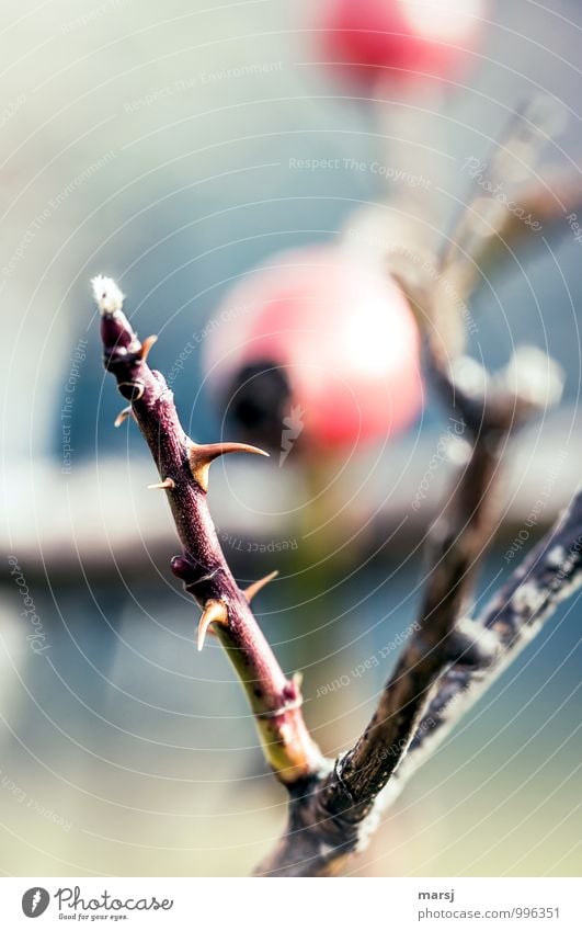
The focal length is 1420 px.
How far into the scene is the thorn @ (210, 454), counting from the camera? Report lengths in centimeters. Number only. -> 8.7
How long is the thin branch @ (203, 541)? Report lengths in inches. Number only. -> 1.3
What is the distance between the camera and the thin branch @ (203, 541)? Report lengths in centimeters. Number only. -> 8.7
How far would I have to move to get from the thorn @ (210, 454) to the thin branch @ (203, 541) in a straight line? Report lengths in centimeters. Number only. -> 0.5
